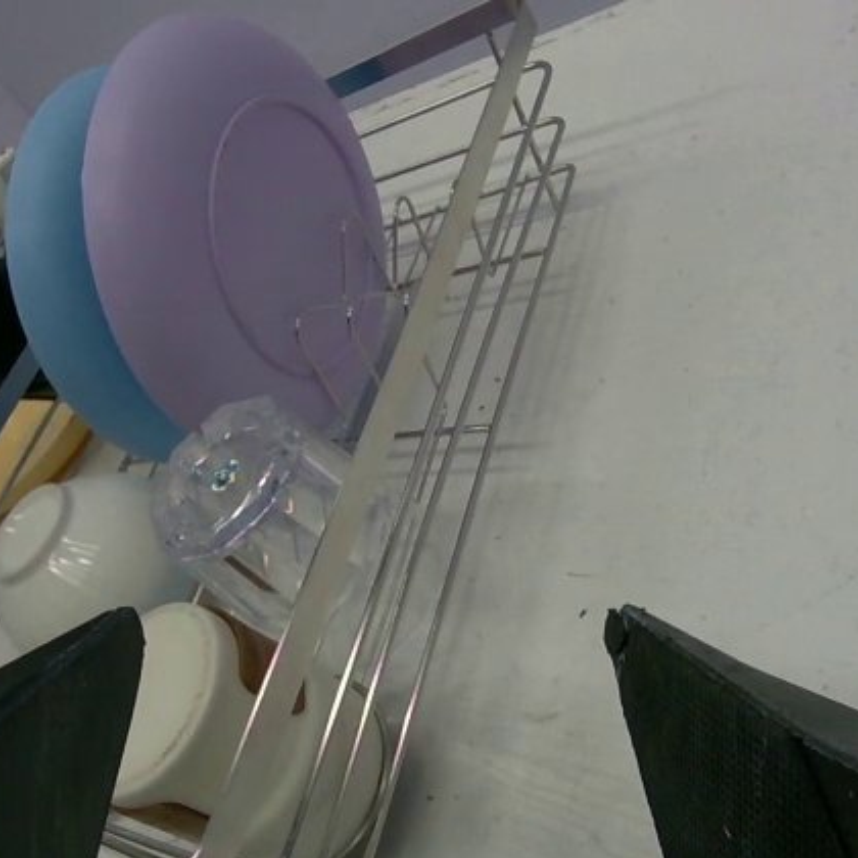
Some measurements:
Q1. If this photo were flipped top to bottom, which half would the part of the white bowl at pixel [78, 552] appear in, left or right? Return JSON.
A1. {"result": "left"}

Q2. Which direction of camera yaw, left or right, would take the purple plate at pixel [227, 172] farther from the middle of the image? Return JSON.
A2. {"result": "right"}

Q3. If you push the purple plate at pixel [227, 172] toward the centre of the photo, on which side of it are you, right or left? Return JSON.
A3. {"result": "left"}

